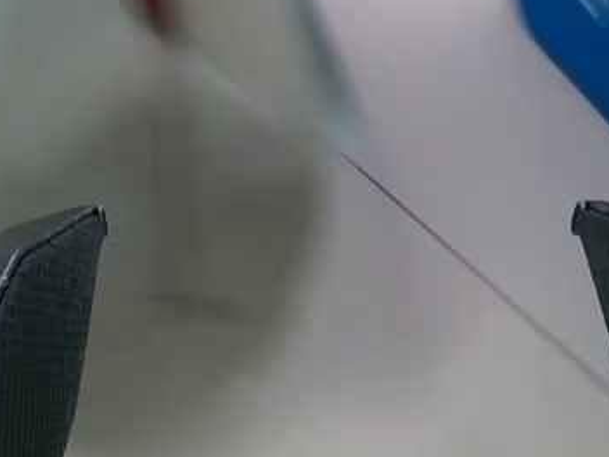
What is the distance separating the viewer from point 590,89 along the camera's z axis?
0.43m

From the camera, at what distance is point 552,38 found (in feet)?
1.45

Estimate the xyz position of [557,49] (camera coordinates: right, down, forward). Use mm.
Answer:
(164, -116, 442)

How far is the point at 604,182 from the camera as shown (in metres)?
0.40

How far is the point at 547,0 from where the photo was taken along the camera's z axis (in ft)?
1.43

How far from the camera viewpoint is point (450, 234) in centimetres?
35.1

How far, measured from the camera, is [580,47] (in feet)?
1.40

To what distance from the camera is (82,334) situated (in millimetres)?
96

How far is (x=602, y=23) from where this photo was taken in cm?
40.1

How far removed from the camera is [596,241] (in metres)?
0.10
